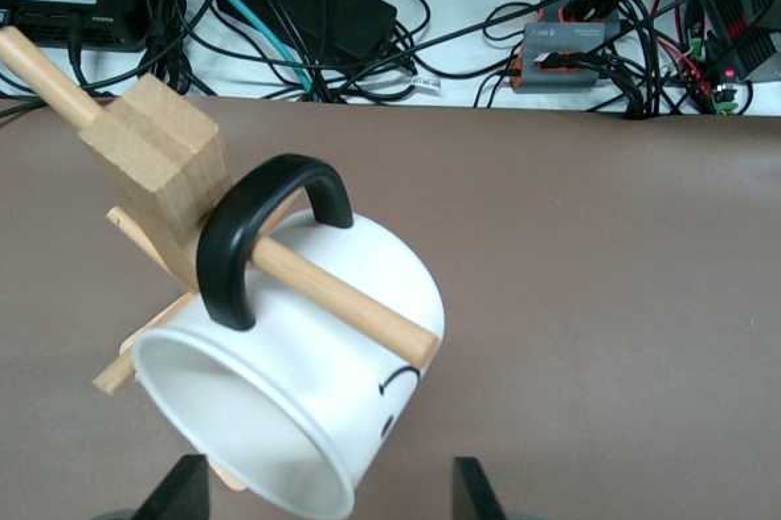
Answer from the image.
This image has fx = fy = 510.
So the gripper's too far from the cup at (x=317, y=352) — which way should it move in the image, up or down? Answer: up
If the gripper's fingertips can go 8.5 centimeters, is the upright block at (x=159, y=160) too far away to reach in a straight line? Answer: Yep
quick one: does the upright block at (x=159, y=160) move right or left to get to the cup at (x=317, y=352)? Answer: right
